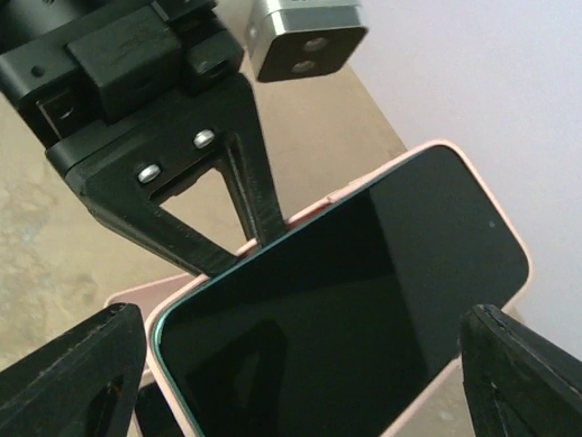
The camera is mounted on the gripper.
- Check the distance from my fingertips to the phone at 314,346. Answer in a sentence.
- Measured from the fingertips, the phone at 314,346 is 51 mm away.
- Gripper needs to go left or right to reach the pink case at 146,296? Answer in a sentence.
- The pink case is positioned to the gripper's left.
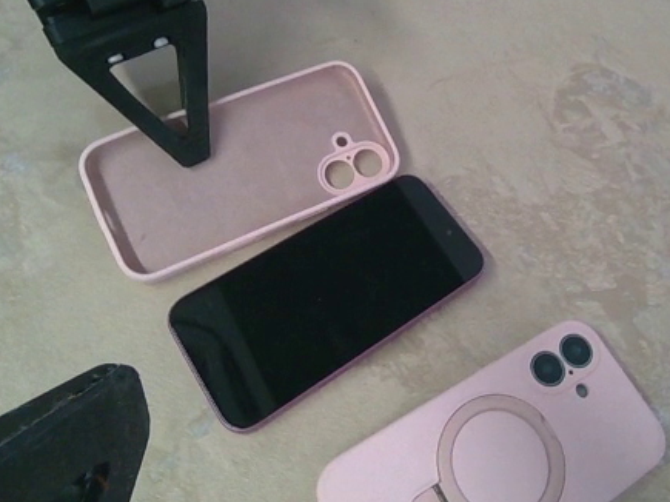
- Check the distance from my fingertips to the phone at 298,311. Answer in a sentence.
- Measured from the fingertips, the phone at 298,311 is 198 mm away.
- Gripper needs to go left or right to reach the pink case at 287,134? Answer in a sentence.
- The pink case at 287,134 is positioned to the gripper's left.
